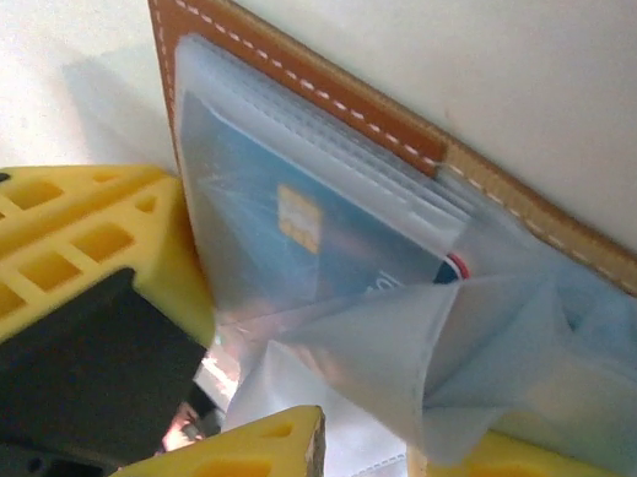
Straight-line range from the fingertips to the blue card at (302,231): 4.2 centimetres.
